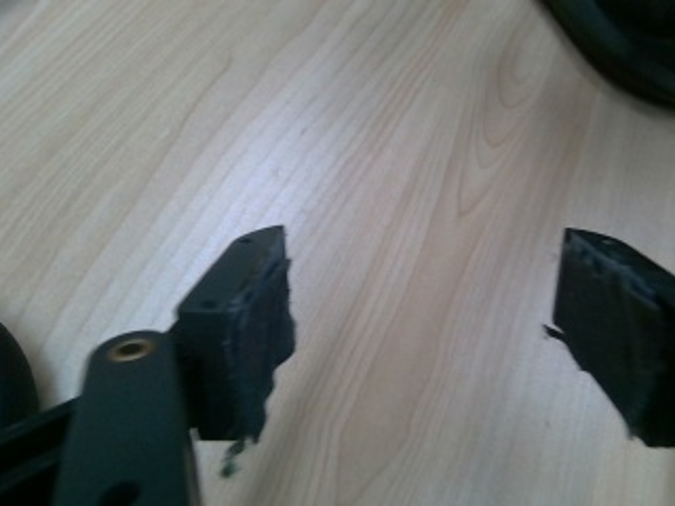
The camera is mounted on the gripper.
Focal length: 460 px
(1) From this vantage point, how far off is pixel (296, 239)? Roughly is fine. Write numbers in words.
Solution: nineteen centimetres
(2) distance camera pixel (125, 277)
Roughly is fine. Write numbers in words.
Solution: seventeen centimetres
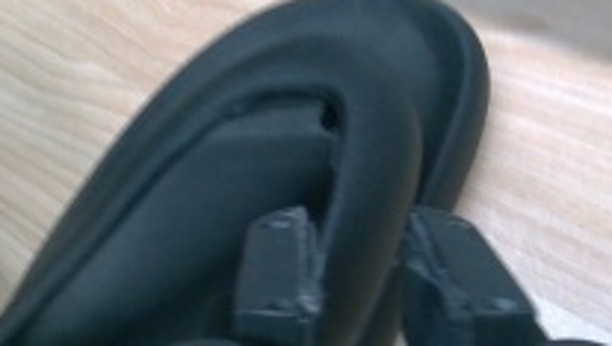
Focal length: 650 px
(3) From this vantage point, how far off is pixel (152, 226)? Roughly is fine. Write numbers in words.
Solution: eighteen centimetres
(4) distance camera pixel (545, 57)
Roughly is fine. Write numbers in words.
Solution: twenty-two centimetres
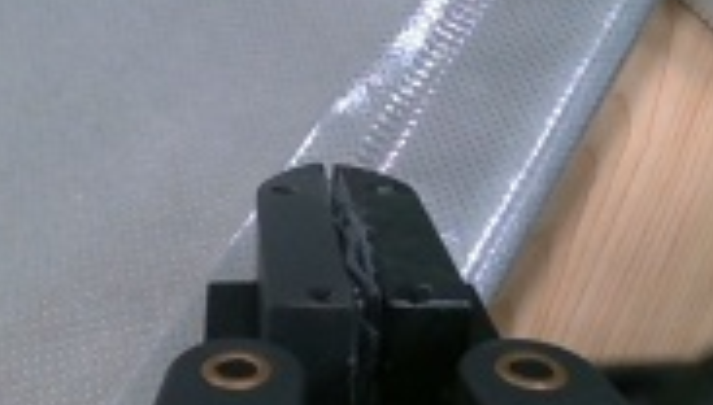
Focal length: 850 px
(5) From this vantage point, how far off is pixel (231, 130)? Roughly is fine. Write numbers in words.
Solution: thirteen centimetres
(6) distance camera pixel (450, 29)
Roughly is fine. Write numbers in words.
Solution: fifteen centimetres
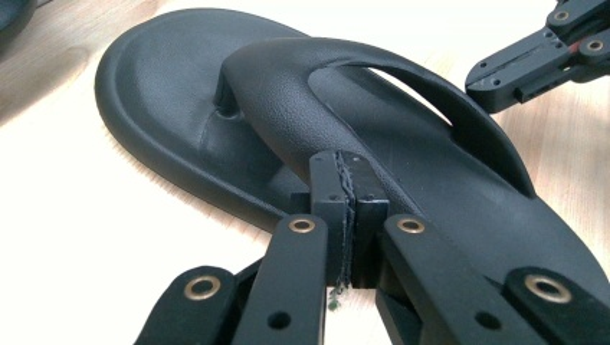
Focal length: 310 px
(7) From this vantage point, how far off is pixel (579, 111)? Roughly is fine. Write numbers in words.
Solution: twenty-seven centimetres
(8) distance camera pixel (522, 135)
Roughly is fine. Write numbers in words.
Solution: twenty-four centimetres
